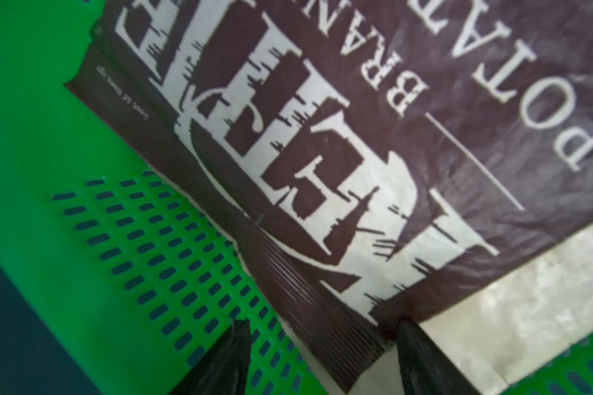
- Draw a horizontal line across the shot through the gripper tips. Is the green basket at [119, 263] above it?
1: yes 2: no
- 1: yes
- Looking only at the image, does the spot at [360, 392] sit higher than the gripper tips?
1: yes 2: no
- 2: no
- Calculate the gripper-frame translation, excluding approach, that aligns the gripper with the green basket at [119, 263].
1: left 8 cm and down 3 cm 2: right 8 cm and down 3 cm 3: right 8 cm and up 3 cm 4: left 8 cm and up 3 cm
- 4: left 8 cm and up 3 cm
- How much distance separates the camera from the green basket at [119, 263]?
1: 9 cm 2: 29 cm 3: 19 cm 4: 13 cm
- 1: 9 cm
